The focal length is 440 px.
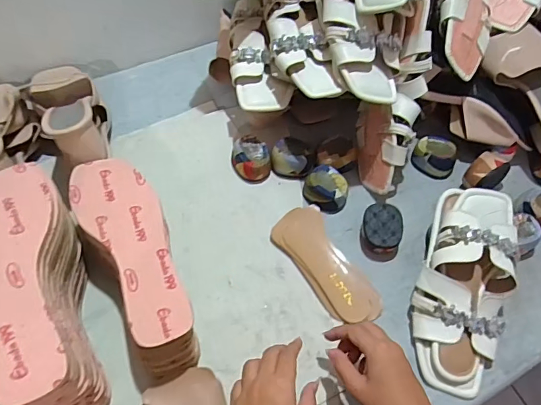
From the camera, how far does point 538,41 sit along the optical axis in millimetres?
569

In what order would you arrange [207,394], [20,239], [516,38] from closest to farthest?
[20,239]
[207,394]
[516,38]

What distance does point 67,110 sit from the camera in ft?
1.825

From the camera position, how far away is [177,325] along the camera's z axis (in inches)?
16.91

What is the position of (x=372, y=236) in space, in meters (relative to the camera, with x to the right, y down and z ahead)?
(0.130, 0.043, 0.550)

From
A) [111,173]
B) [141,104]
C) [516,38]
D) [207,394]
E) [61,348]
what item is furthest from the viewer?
[141,104]

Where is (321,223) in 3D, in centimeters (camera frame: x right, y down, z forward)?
(6.9, 2.8, 58.4)

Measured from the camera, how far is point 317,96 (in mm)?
527

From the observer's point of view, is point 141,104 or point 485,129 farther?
point 141,104

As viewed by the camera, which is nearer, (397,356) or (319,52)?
(397,356)

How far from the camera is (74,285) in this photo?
0.499 metres

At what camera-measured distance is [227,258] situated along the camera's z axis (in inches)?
22.20

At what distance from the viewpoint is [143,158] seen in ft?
2.073

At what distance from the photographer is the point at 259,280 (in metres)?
0.548

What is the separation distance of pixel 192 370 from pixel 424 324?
0.866 feet

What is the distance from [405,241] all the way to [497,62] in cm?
28.0

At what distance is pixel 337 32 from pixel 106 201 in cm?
33.1

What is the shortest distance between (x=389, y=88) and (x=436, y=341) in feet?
0.998

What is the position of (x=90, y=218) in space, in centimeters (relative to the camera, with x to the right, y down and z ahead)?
(-19.9, 1.7, 49.1)

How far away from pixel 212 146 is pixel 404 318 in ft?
1.173

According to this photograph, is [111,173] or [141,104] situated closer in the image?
[111,173]

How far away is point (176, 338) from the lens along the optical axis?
0.425 meters

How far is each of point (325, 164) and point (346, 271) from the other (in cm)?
15.6
